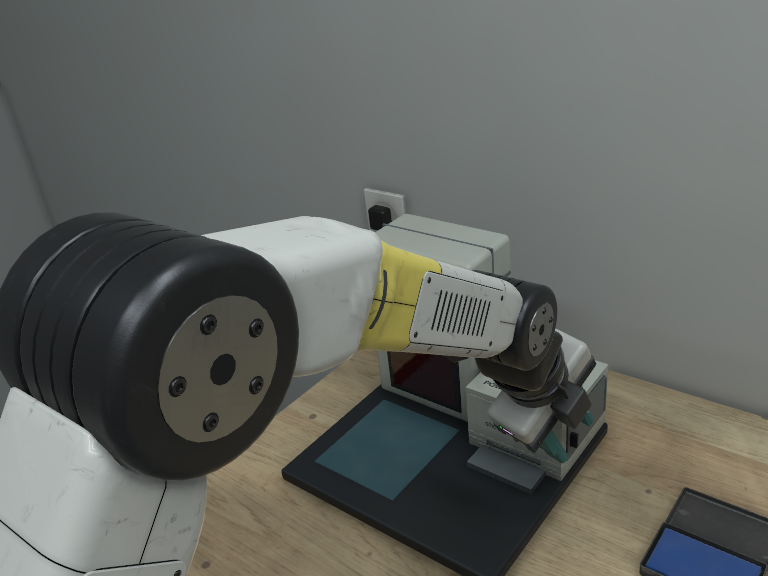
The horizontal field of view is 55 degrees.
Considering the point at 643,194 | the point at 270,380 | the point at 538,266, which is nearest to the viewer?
the point at 270,380

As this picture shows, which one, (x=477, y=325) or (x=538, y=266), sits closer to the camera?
(x=477, y=325)

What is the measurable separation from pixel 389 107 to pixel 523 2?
283mm

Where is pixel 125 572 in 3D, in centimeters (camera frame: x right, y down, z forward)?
(-10.6, 11.7, 30.0)

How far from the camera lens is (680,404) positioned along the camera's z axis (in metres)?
1.016

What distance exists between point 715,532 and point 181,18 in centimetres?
120.1

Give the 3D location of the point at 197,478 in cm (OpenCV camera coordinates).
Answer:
(-8.2, 8.4, 32.2)

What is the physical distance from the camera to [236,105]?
1.367 metres

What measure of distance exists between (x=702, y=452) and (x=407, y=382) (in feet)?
1.289

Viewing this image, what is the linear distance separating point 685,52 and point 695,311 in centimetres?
33.9

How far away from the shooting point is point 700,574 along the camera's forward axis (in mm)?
761

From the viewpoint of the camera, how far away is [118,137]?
65.95 inches

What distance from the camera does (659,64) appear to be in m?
0.860

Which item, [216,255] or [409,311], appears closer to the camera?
[216,255]

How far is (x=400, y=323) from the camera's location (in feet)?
1.432

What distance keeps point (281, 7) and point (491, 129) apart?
42.0cm

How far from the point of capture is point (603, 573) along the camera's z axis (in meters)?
0.791

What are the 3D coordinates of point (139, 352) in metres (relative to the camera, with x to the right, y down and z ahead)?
(-0.090, 0.024, 0.270)

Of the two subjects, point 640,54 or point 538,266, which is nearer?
point 640,54

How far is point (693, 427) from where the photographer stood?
3.193 feet

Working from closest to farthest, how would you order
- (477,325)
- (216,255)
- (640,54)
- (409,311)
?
1. (216,255)
2. (409,311)
3. (477,325)
4. (640,54)

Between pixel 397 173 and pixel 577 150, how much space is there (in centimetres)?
32.2

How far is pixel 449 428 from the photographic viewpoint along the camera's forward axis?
987 mm
